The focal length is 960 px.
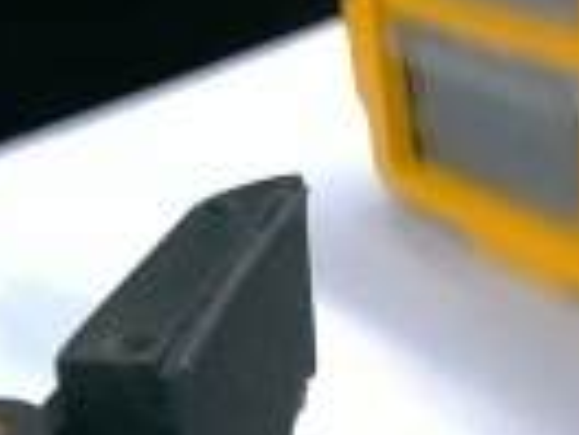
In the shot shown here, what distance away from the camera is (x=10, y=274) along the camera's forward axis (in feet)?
1.66

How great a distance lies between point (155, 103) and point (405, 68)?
0.24m

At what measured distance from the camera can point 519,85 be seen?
0.38 m

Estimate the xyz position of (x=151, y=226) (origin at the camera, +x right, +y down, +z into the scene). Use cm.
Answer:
(-6.7, 0.4, 52.5)

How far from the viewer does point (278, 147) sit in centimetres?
57.5

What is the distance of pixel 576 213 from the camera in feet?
1.29

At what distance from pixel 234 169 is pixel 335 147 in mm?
58

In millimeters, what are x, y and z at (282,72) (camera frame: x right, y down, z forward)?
(-2, -99, 668)

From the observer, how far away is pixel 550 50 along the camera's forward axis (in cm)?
35.8

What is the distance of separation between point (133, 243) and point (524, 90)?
8.76 inches

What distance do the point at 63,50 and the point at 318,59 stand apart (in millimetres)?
769

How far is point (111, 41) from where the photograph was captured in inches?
54.96

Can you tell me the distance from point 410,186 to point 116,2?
3.240 feet

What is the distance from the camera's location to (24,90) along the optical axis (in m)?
1.37

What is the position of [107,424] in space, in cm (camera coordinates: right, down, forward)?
(-1.3, 1.5, 7.6)

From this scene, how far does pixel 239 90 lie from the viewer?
0.65 m

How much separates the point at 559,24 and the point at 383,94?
0.396 ft

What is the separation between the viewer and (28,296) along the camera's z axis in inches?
19.16
